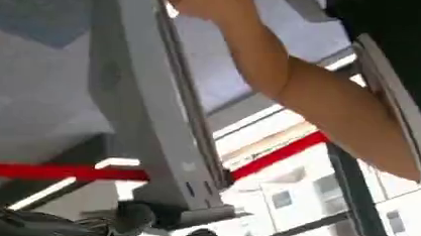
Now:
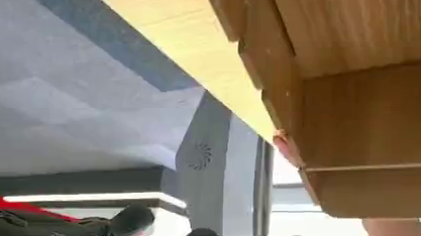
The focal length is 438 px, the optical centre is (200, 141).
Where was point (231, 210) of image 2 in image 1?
[159, 115]
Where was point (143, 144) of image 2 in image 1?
[72, 117]
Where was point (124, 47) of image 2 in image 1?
out of view
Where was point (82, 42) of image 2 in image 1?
out of view
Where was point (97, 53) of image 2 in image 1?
out of view
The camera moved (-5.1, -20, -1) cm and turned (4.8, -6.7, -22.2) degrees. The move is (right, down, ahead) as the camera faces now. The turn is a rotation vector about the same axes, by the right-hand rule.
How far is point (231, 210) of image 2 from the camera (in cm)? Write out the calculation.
Same point in image 1: (159, 115)
Lens distortion: small
Without the rotation = (159, 115) rotated by (-4.8, 6.7, 22.2) degrees = (215, 147)
Parallax in y = 147 - 210 = -63 px
Pixels from centre = 147 - 141 = 6 px
Depth = (focal length * move down - pixels from centre * move ahead) / parallax = (438 * (-20) - 6 * (-1)) / (-63) = (-8760 - (-6)) / (-63) = -8754 / (-63) = 139.0 cm
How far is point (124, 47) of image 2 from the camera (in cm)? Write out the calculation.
Same point in image 1: out of view, so can't triangulate
Estimated depth: about 188.2 cm
